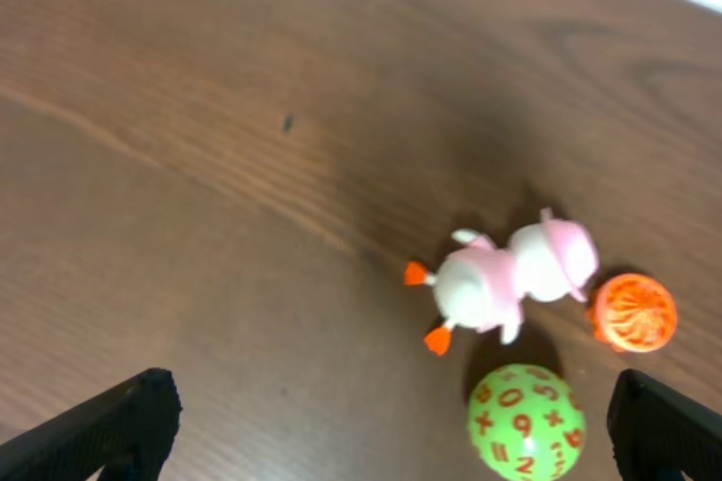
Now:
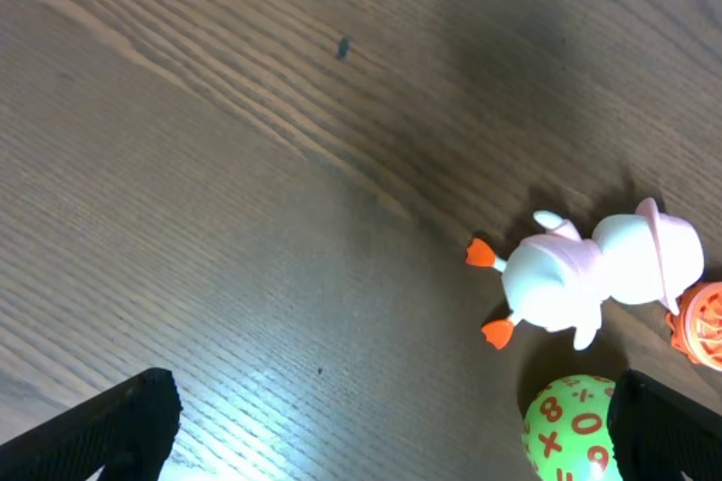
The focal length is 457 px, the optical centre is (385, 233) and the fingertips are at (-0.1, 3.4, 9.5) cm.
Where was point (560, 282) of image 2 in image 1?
[479, 285]
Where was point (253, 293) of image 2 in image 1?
[222, 330]
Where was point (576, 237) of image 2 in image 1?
[490, 247]
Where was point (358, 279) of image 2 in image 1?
[312, 309]
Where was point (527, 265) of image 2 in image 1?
[452, 276]
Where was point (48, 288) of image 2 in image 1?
[42, 342]
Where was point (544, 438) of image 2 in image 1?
[479, 418]
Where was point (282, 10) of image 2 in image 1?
[237, 101]
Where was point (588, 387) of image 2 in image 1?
[513, 370]
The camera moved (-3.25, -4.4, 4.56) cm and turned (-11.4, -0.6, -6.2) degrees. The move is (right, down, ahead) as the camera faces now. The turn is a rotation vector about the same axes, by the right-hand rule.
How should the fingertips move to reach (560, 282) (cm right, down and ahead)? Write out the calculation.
Match in image 1: (479, 285)
Lens distortion: small
With the camera's turn undone = (479, 285) rotated by (11.4, 0.6, 6.2) degrees = (482, 204)
Disparity in x = 482 − 560 = -78 px
Pixels from centre = 482 − 385 = 97 px
Depth = (focal length × move right − pixels from centre × move ahead) ÷ disparity = (457 × (-3.25) − 97 × 4.56) ÷ (-78) = (-1485.25 − 442.32) ÷ (-78) = -1927.57 ÷ (-78) = 24.7 cm
Right of the camera = (x − centre x) × depth ÷ focal length = (560 − 385) × 24.7 ÷ 457 = 9.5 cm
Down from the camera = (y − centre y) × depth ÷ focal length = (282 − 233) × 24.7 ÷ 457 = 2.6 cm
From the fingertips = (right, down, depth) − fingertips = (9.5, 2.6, 24.7) − (-0.1, 3.4, 9.5) = (9.6, -0.8, 15.2) cm
Between the fingers? no
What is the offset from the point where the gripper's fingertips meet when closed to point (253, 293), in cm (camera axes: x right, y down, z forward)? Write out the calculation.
Match in image 1: (222, 330)
Lens distortion: small
With the camera's turn undone = (222, 330) rotated by (11.4, 0.6, 6.2) degrees = (226, 220)
Disparity in y = 220 − 293 = -73 px
Pixels from centre = 220 − 233 = -13 px
Depth = (focal length × move down − pixels from centre × move ahead) ÷ disparity = (457 × (-4.4) − (-13) × 4.56) ÷ (-73) = (-2010.8 − (-59.28)) ÷ (-73) = -1951.52 ÷ (-73) = 26.7 cm
Right of the camera = (x − centre x) × depth ÷ focal length = (253 − 385) × 26.7 ÷ 457 = -7.7 cm
Down from the camera = (y − centre y) × depth ÷ focal length = (293 − 233) × 26.7 ÷ 457 = 3.5 cm
From the fingertips = (right, down, depth) − fingertips = (-7.7, 3.5, 26.7) − (-0.1, 3.4, 9.5) = (-7.6, 0.1, 17.2) cm
Between the fingers? no
